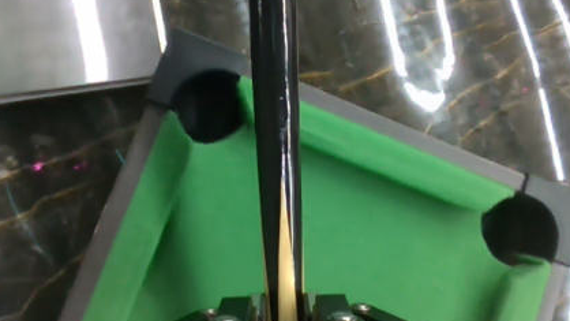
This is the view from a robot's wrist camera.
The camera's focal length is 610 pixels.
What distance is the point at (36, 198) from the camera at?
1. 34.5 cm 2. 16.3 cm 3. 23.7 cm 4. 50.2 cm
1
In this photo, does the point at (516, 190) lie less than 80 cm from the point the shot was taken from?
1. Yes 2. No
1
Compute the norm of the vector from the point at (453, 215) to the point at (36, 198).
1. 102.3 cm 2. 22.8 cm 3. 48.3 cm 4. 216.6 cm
2
